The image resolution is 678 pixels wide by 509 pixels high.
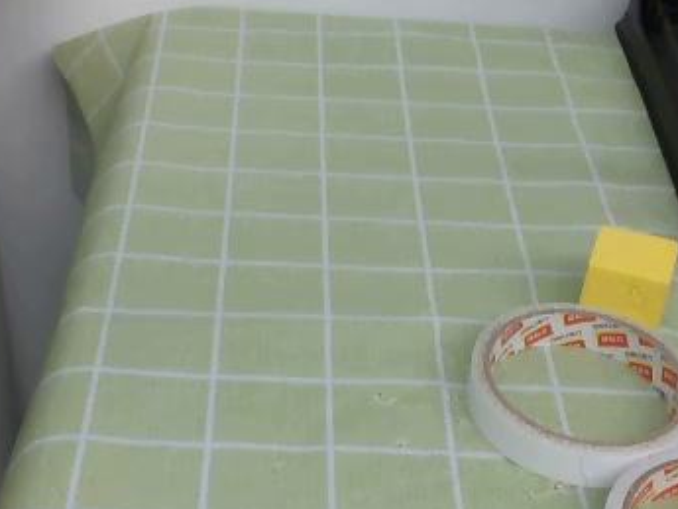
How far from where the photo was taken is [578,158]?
0.662 metres

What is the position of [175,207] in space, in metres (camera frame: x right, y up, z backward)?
(-0.082, 0.024, -0.595)

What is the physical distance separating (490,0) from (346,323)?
1.112ft

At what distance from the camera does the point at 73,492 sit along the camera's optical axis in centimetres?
43.5

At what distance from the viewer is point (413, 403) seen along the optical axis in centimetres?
48.9

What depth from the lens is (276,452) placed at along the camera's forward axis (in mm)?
459

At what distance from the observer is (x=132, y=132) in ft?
2.144

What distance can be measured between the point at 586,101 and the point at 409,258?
203 millimetres

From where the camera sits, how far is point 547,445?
1.494 feet

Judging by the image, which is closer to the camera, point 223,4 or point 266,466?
point 266,466

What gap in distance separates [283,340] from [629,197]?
22.1 cm

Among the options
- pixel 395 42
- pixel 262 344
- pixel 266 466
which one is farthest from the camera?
pixel 395 42

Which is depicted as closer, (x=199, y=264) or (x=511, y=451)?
(x=511, y=451)

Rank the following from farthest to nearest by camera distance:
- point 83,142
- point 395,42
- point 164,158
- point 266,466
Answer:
point 83,142 → point 395,42 → point 164,158 → point 266,466

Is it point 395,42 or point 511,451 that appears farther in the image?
point 395,42

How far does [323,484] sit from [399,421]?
0.159 ft

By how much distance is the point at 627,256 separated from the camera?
0.522m

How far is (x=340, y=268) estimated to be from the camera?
563 millimetres

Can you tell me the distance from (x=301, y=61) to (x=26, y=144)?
0.229 meters

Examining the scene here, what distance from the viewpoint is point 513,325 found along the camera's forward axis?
51.5cm

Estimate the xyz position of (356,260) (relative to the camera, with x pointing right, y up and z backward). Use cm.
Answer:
(0.8, -0.3, -56.9)

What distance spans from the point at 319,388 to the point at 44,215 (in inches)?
17.43

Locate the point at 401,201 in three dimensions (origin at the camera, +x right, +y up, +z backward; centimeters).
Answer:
(3.2, 2.7, -61.4)
